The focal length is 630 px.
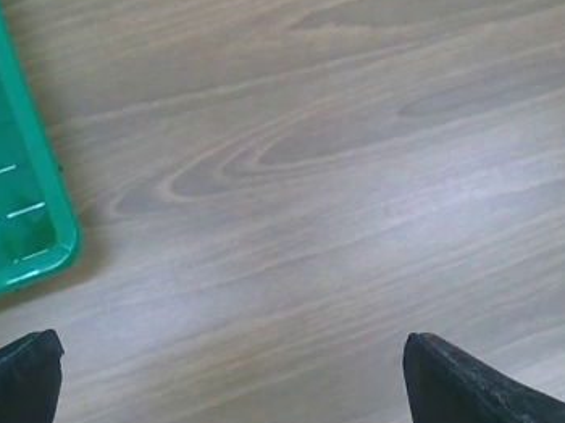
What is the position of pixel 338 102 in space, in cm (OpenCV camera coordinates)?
(3.5, -6.8, 41.1)

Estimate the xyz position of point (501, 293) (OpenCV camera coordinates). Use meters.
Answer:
(0.138, 0.052, 0.401)

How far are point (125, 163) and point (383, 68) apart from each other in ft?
0.574

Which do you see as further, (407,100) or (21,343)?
(407,100)

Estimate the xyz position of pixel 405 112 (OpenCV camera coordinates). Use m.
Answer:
(0.078, -0.062, 0.415)

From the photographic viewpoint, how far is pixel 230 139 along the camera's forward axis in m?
0.397

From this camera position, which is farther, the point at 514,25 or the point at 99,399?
the point at 514,25

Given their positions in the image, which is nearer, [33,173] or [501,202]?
[33,173]

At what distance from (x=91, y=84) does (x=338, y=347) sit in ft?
0.727

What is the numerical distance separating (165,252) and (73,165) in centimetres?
7.7

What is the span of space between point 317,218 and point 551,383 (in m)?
0.181

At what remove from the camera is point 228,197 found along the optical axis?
1.282 feet

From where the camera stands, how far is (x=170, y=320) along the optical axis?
373 millimetres

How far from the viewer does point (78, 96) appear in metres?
0.390

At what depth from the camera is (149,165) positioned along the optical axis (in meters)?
0.388

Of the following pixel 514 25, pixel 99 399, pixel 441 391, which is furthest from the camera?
pixel 514 25

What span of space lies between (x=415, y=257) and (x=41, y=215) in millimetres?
231

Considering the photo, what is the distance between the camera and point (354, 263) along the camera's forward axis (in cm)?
39.3

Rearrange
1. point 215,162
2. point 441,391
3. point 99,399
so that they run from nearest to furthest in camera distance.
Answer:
point 441,391 → point 99,399 → point 215,162

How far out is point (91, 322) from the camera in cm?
36.7

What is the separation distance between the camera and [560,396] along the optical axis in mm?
395

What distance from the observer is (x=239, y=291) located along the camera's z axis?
38.1cm

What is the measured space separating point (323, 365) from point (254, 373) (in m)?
0.043
